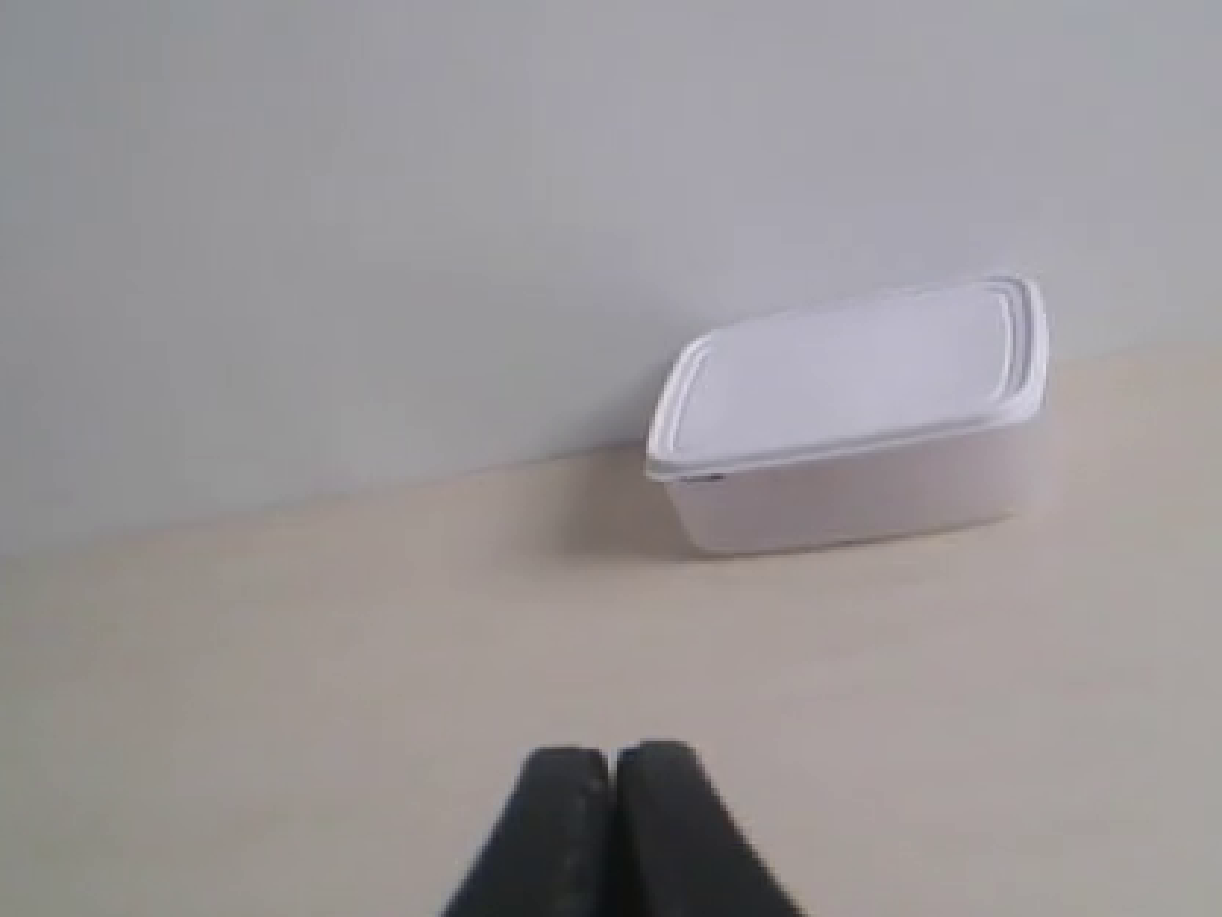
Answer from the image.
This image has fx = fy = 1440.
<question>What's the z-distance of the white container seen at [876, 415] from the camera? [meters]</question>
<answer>0.654 metres</answer>
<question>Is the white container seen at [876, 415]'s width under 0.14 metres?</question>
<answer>no</answer>
